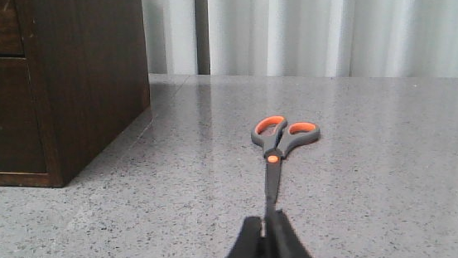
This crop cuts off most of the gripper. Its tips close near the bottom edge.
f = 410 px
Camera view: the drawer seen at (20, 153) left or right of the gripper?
Left

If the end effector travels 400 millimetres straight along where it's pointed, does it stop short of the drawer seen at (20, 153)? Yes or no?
No

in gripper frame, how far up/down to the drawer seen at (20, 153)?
65 millimetres down

